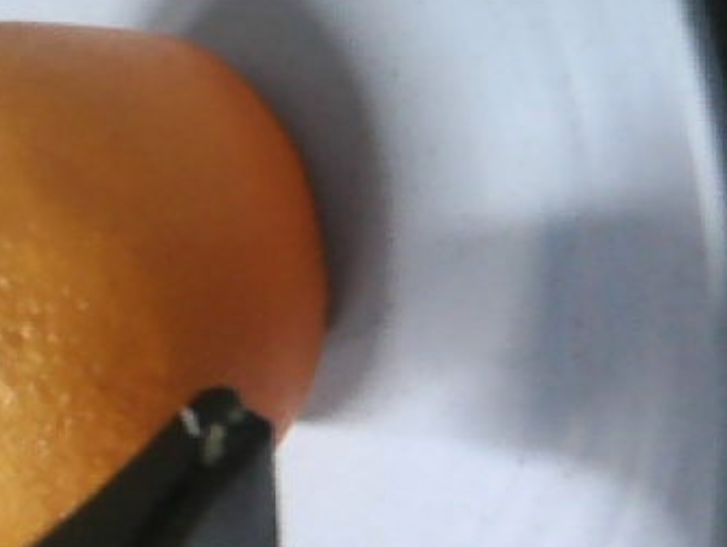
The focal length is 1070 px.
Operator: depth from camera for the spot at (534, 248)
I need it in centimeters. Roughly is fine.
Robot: 14 centimeters from the camera.
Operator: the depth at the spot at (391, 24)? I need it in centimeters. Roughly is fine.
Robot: I'd say 15 centimeters.
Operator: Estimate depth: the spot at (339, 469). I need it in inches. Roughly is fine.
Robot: It's about 7 inches away.
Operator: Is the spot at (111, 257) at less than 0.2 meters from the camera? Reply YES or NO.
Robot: YES.
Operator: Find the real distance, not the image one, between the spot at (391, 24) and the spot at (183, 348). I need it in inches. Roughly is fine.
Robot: ~2 inches
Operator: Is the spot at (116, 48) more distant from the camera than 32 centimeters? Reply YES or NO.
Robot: NO.
